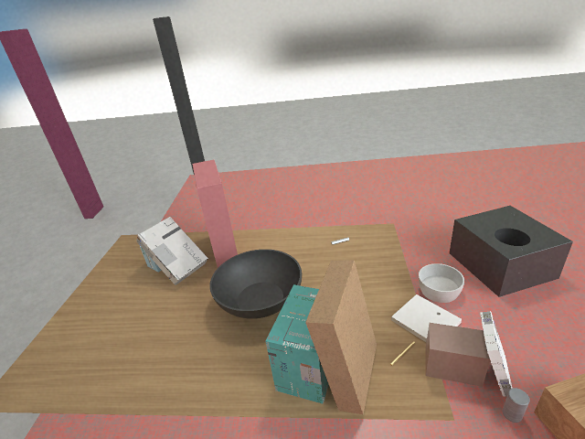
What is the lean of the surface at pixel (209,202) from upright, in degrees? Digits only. 0
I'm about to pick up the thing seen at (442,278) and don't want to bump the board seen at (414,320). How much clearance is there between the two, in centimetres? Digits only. 0.8
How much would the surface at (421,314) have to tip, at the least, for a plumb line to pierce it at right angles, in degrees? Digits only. 0
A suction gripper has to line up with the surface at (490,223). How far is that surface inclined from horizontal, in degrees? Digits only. 0
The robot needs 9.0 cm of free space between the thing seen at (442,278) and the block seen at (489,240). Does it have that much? No
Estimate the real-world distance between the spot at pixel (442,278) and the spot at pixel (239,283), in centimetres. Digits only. 35.5
